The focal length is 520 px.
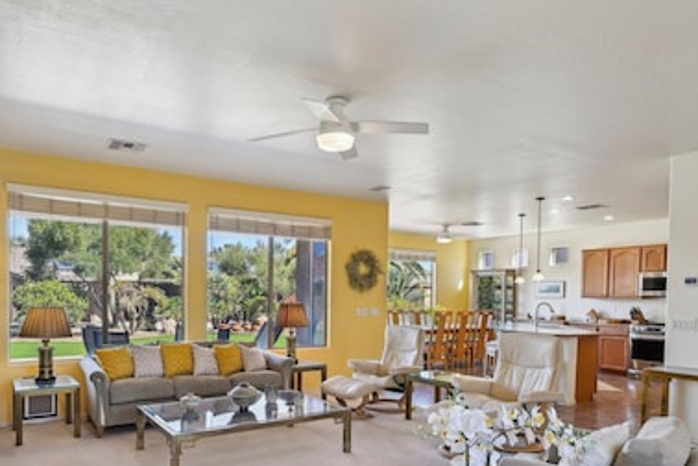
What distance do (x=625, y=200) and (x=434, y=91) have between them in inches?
195

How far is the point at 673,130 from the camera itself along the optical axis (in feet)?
14.5

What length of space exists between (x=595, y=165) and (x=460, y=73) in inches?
113

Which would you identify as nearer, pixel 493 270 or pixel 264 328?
pixel 264 328

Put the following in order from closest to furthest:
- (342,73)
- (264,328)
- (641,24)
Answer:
(641,24)
(342,73)
(264,328)

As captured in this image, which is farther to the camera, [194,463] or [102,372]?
[102,372]

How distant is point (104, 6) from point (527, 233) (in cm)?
957

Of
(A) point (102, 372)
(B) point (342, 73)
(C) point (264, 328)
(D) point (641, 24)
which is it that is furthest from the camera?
(C) point (264, 328)

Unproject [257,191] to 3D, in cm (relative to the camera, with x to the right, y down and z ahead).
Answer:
(-116, -49, 652)

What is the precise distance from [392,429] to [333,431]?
1.89 feet

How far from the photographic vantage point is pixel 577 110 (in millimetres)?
3951

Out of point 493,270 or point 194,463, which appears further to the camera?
point 493,270

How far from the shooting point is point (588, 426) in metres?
5.17

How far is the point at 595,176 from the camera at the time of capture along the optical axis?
19.6 ft

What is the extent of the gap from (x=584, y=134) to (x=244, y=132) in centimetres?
282

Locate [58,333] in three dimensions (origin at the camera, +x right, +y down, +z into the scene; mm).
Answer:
(-2568, 891, 4352)

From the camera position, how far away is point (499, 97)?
146 inches

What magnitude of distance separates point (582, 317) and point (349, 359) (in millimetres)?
5626

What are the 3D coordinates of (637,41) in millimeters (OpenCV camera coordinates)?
(1511, -984, 2944)

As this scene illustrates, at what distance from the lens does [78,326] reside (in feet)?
17.3

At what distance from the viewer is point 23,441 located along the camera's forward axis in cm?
415

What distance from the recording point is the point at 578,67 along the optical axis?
325cm

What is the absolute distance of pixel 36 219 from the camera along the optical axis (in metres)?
5.13
